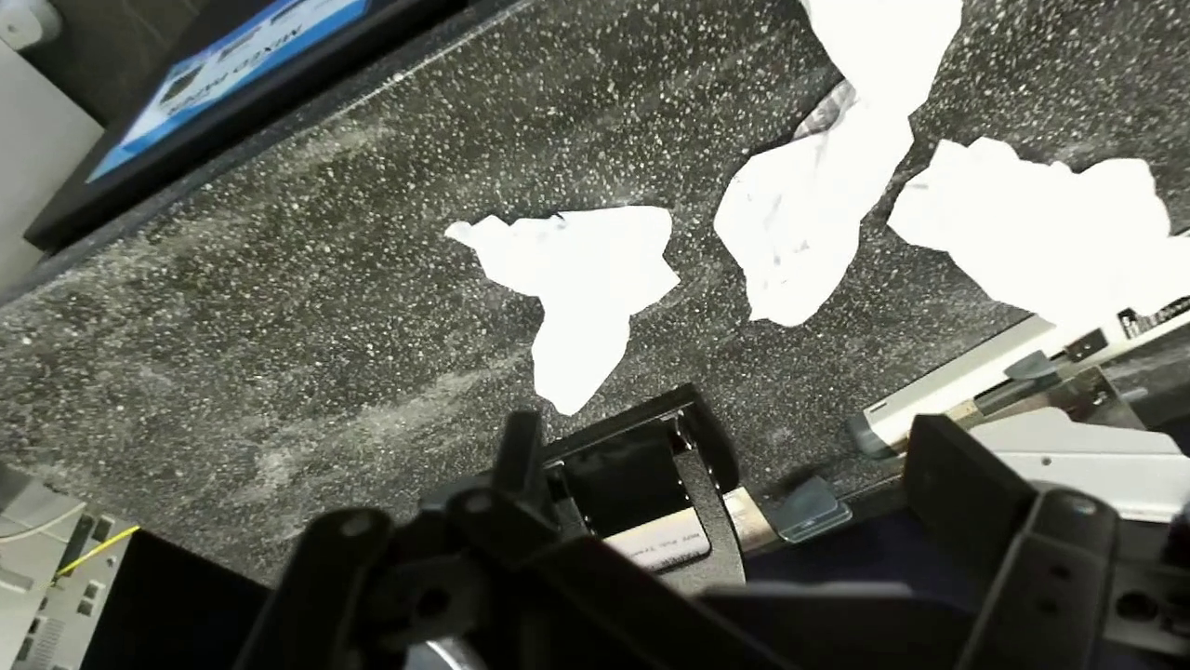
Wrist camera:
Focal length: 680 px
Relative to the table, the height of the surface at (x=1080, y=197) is 17 millimetres.
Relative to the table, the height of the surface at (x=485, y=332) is 0 millimetres.
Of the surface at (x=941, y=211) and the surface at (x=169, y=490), the surface at (x=941, y=211) is higher.
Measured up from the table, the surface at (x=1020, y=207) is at 26 millimetres.
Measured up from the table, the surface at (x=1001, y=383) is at 18 millimetres.
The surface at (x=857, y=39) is 35 millimetres above the table.
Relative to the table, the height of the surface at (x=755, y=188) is 17 millimetres.
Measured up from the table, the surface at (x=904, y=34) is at 34 millimetres.
